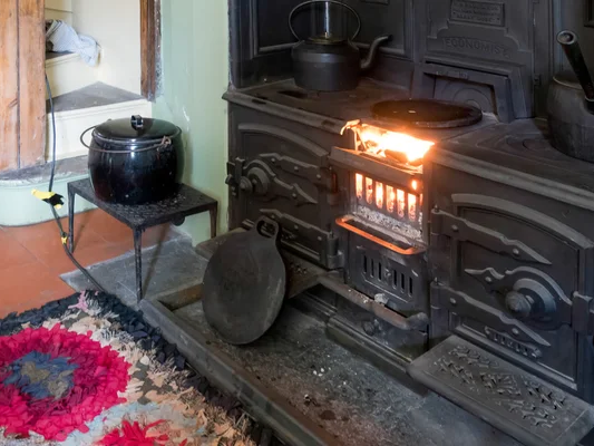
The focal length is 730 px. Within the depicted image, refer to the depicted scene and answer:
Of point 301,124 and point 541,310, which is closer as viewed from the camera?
point 541,310

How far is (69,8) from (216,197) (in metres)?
1.74

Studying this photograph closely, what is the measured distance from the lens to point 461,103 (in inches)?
81.5

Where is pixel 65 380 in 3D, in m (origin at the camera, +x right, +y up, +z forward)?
(-0.63, -0.43, 1.97)

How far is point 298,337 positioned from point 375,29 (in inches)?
39.5

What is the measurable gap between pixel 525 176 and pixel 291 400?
0.82 m

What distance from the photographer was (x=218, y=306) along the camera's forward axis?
218 centimetres

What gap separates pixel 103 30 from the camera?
352 centimetres

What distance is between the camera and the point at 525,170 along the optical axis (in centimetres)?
156

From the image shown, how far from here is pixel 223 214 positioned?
105 inches

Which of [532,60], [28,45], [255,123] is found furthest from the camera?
[28,45]

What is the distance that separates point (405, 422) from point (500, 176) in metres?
0.65

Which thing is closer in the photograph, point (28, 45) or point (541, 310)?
point (541, 310)

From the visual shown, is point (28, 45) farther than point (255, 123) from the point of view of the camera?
Yes

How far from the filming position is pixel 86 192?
8.44 ft

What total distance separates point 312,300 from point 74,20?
2.33 m

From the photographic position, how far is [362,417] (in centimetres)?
182

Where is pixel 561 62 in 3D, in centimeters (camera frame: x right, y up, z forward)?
(66, 40, 185)

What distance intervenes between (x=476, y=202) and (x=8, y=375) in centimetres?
132

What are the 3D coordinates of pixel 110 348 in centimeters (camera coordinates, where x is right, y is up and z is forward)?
(-55, -37, 215)

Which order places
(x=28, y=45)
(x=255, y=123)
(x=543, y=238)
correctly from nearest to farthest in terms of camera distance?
(x=543, y=238) → (x=255, y=123) → (x=28, y=45)

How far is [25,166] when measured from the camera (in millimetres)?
2993

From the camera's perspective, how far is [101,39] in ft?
11.6
